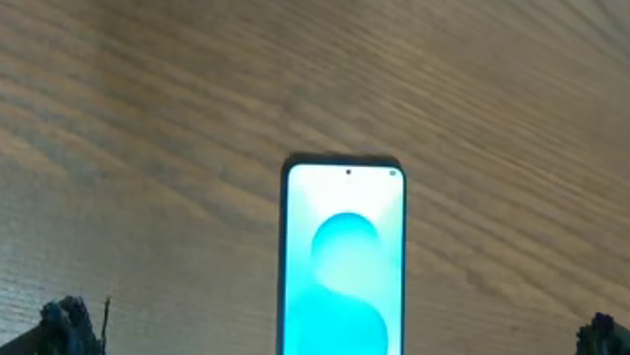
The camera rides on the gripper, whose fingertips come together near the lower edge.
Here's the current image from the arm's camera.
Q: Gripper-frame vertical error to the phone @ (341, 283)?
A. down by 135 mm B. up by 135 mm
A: A
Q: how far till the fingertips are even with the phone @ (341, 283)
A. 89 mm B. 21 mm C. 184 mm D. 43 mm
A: C
